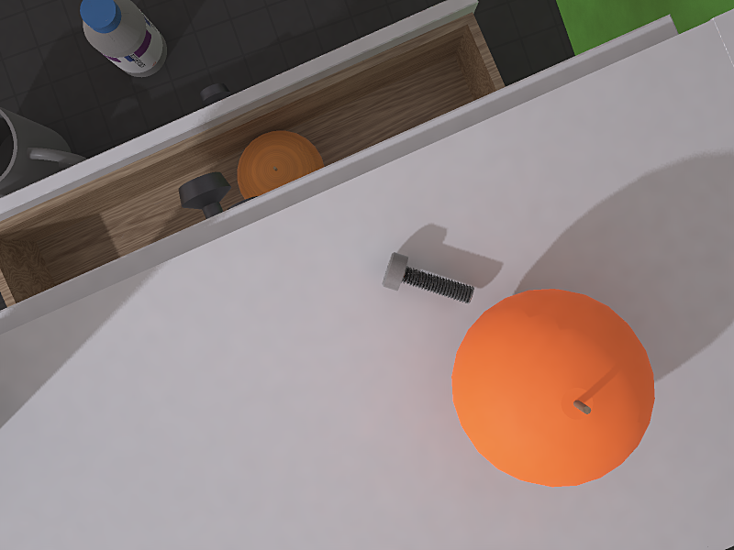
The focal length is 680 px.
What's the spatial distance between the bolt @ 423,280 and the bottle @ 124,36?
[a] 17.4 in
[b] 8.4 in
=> [a] 17.4 in
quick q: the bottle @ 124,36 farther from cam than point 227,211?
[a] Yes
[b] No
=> [a] Yes
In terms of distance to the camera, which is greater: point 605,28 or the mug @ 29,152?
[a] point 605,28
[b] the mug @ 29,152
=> [a] point 605,28
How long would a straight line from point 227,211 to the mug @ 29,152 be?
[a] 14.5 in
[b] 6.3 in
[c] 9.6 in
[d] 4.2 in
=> [a] 14.5 in
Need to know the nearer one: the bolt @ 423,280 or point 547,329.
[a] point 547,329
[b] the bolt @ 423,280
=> [a] point 547,329
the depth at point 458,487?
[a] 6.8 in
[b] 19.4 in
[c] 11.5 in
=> [c] 11.5 in
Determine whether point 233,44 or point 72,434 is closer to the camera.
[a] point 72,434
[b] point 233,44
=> [a] point 72,434
